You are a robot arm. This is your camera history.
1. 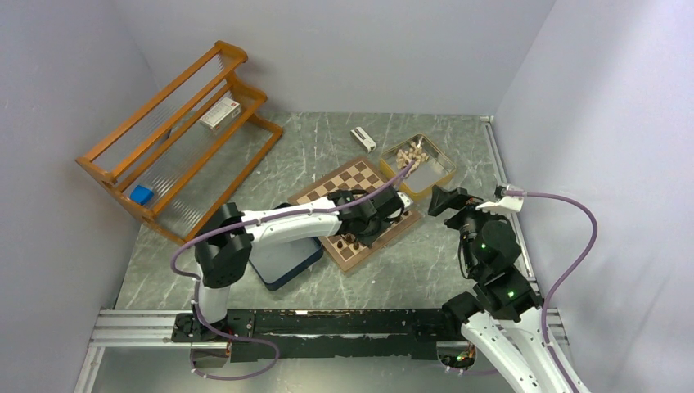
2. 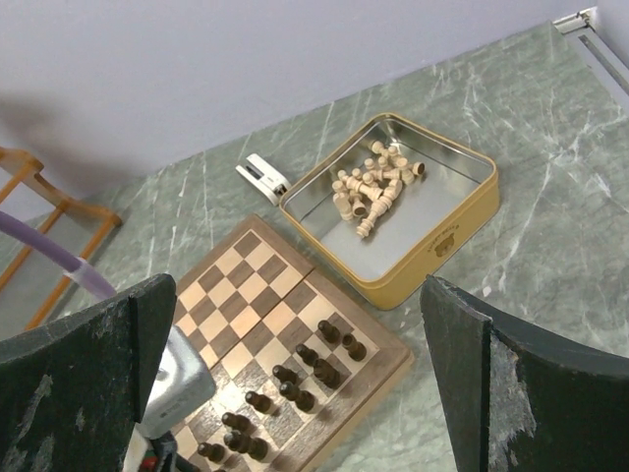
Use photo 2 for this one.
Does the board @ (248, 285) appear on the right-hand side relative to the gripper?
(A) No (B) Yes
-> A
